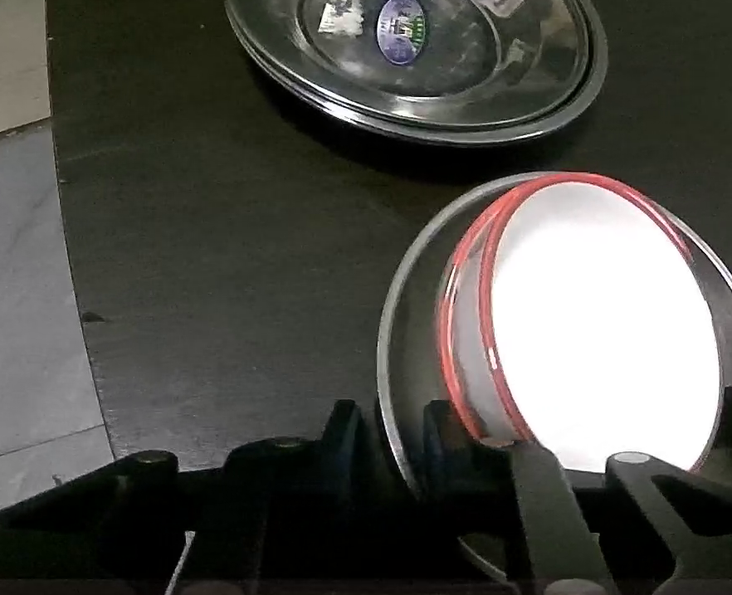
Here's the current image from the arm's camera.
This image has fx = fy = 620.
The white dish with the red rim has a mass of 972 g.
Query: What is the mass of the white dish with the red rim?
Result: 972 g
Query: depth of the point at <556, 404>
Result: 14.2 cm.
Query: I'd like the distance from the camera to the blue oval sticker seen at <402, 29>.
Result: 25.5 cm.
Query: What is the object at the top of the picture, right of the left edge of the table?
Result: It is a shiny metal plate or shallow dish.
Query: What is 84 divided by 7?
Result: 12
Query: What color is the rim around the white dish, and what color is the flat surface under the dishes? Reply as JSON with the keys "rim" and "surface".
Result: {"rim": "red", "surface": "black"}
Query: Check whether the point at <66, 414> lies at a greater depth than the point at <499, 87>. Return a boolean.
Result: True
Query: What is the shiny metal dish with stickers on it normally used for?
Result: Holding or serving food
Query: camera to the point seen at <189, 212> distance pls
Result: 21.5 cm.
